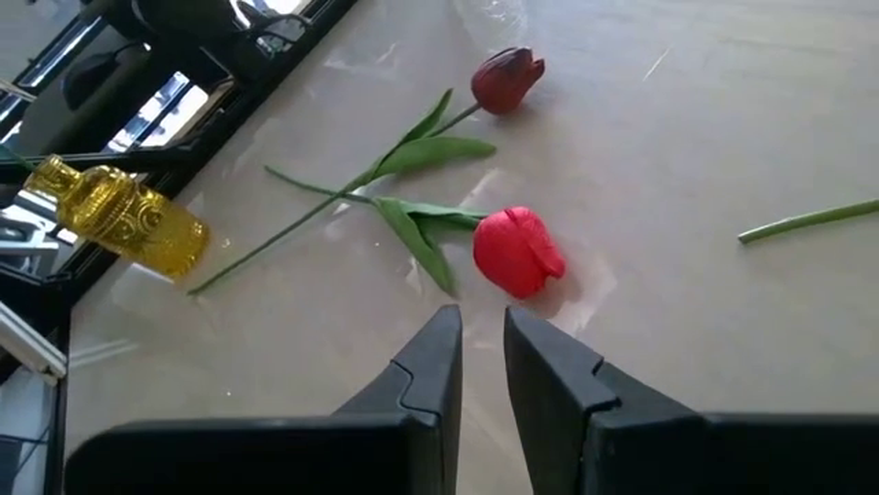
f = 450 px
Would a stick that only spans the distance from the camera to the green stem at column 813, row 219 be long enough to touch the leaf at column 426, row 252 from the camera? no
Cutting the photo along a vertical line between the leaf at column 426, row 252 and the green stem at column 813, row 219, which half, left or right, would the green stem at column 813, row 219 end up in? right
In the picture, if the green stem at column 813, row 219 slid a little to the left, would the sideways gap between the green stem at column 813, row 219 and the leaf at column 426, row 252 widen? no
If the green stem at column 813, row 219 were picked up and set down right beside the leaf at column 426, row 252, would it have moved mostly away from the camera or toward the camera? away from the camera
